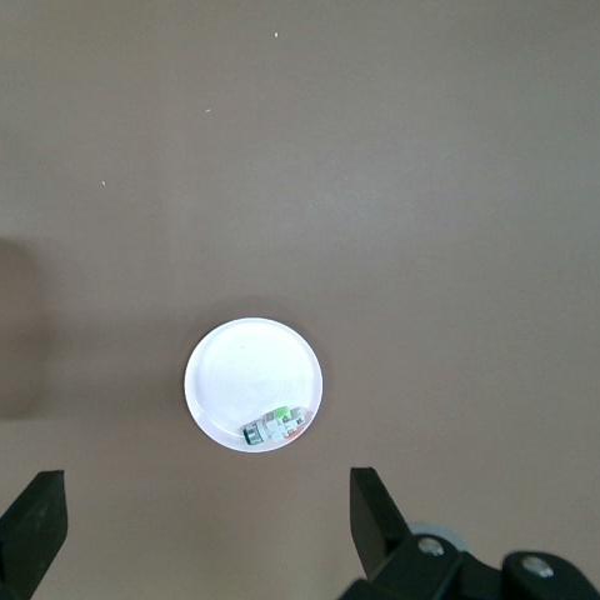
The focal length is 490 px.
[request] I'm curious how wide the pale pink plate is.
[reply] Approx. 18.5 centimetres.
[request] Find the distance between the pale pink plate and the camera.
[reply] Approx. 65.8 centimetres.
